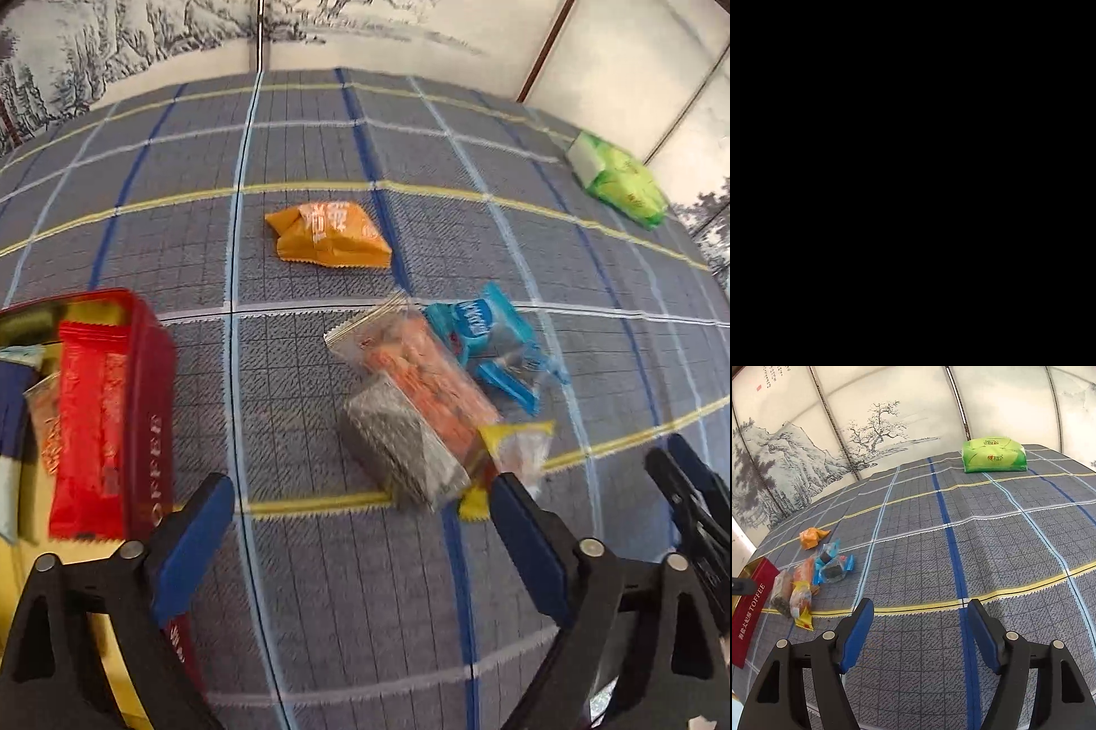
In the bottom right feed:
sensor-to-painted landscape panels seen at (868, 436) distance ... 0.57 m
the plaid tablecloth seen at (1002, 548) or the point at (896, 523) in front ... the plaid tablecloth seen at (1002, 548)
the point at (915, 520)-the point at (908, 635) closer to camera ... the point at (908, 635)
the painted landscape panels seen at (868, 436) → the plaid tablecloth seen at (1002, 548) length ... 0.67 m
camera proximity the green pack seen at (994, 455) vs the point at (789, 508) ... the green pack seen at (994, 455)
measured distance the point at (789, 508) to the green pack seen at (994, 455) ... 0.96 m
